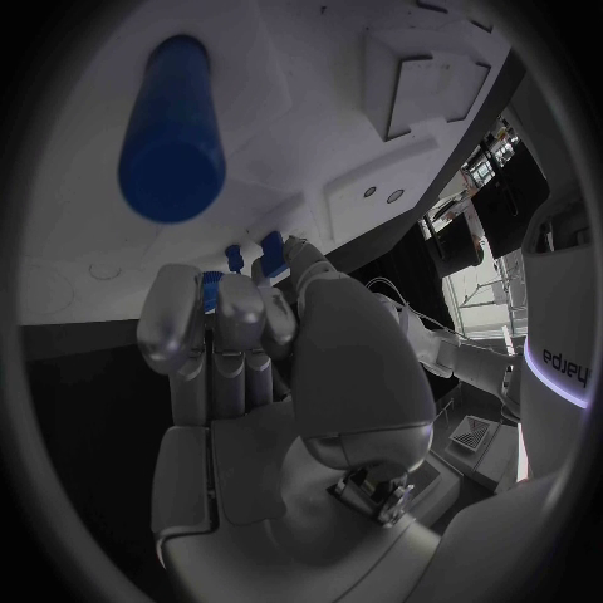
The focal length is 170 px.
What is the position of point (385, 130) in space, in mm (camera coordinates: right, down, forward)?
(42, -66, 58)

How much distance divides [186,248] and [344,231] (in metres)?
0.178

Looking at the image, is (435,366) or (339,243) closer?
(339,243)

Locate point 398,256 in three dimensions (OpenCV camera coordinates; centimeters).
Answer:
(91.5, -31.8, 134.5)

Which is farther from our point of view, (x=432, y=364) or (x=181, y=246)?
(x=432, y=364)

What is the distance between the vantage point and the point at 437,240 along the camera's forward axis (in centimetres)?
119.4

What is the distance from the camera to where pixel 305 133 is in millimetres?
71

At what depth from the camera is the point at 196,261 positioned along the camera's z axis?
0.127m

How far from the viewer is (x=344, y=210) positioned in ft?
0.490

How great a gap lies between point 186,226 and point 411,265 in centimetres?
164.7

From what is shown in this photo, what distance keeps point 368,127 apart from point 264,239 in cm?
10.1

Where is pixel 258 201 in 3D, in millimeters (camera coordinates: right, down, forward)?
(-26, -53, 104)

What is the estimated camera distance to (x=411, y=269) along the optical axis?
4.266 feet

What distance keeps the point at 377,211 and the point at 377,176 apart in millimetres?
81

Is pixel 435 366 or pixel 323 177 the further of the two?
pixel 435 366

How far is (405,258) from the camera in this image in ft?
4.341

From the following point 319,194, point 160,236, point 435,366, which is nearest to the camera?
point 160,236

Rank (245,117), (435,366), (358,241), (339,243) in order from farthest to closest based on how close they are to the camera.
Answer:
1. (435,366)
2. (358,241)
3. (339,243)
4. (245,117)

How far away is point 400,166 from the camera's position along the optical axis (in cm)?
11.0

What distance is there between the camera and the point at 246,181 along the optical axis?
3.32 inches

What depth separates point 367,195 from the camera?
137 mm

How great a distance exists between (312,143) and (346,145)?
0.025 metres

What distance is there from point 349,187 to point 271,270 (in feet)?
0.270
